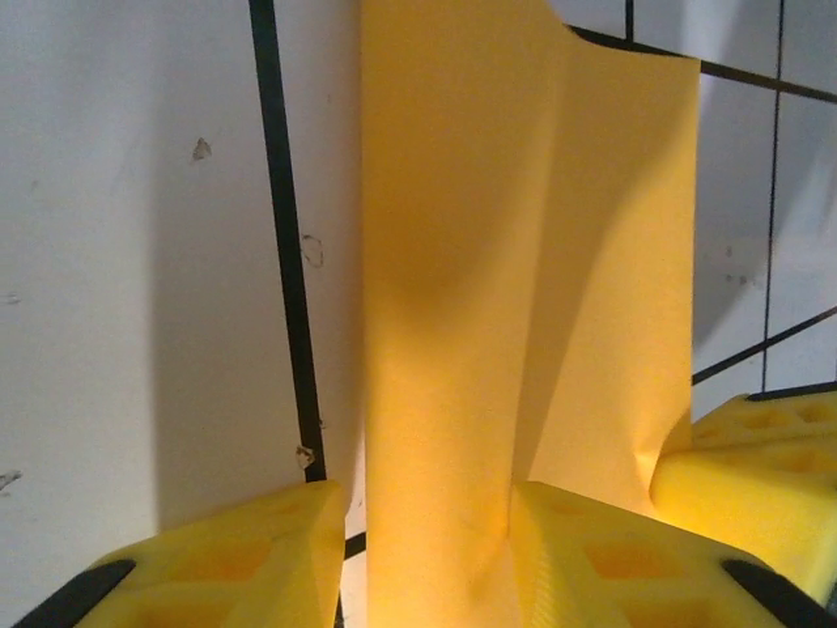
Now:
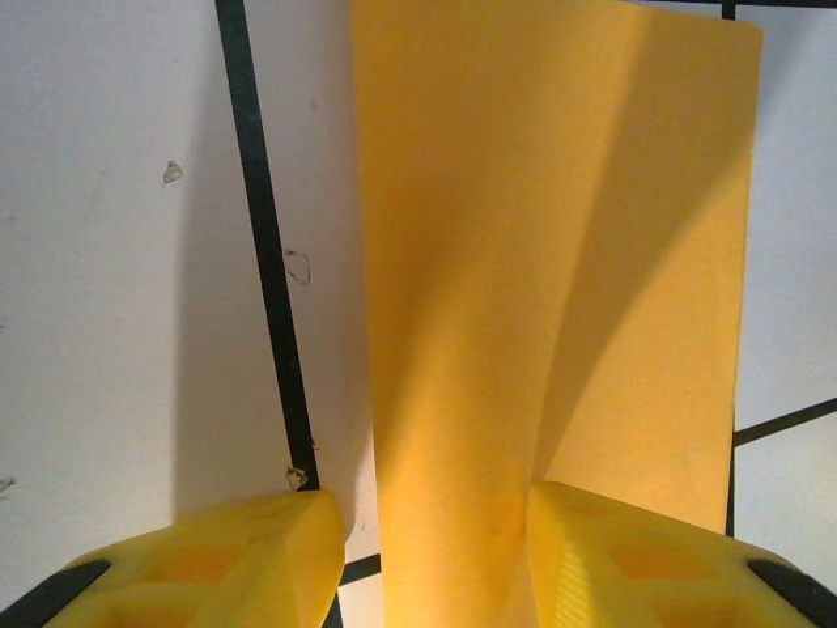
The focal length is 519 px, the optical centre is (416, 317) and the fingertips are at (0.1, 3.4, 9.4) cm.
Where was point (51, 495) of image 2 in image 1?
[59, 488]
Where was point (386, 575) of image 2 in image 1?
[374, 563]
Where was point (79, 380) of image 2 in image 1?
[95, 362]
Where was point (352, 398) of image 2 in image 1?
[356, 380]
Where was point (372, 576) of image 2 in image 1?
[358, 554]
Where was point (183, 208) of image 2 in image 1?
[210, 186]
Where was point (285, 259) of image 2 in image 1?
[302, 243]
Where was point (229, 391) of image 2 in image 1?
[247, 371]
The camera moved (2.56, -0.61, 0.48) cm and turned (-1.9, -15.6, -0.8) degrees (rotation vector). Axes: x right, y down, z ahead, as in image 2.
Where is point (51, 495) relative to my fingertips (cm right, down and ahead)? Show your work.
Match in image 1: (59, 488)
Lens distortion: small
Corrected for the turn = (59, 488) rotated by (1.9, 15.6, 0.8) degrees = (238, 445)
Parallax in x = 238 - 51 = 187 px
Pixels from centre = 238 - 416 = -178 px
Depth = (focal length * move right - pixels from centre * move ahead) / parallax = (519 * 2.56 - (-178) * 0.48) / 187 = (1328.64 - (-85.44)) / 187 = 1414.08 / 187 = 7.6 cm
Right of the camera = (x - centre x) * depth / focal length = (51 - 416) * 7.6 / 519 = -5.3 cm
Down from the camera = (y - centre y) * depth / focal length = (495 - 317) * 7.6 / 519 = 2.6 cm
Offset = (right, down, depth) - fingertips = (-5.3, 2.6, 7.6) - (0.1, 3.4, 9.4) = (-5.4, -0.8, -1.8) cm
Between the fingers? no
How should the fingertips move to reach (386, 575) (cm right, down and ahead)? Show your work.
Match in image 1: (374, 563)
Lens distortion: small
Corrected for the turn = (374, 563) rotated by (1.9, 15.6, 0.8) degrees = (513, 546)
Parallax in x = 513 - 386 = 127 px
Pixels from centre = 513 - 416 = 97 px
Depth = (focal length * move right - pixels from centre * move ahead) / parallax = (519 * 2.56 - 97 * 0.48) / 127 = (1328.64 - 46.56) / 127 = 1282.08 / 127 = 10.1 cm
Right of the camera = (x - centre x) * depth / focal length = (386 - 416) * 10.1 / 519 = -0.6 cm
Down from the camera = (y - centre y) * depth / focal length = (575 - 317) * 10.1 / 519 = 5.0 cm
Offset = (right, down, depth) - fingertips = (-0.6, 5.0, 10.1) - (0.1, 3.4, 9.4) = (-0.7, 1.6, 0.7) cm
Between the fingers? maybe
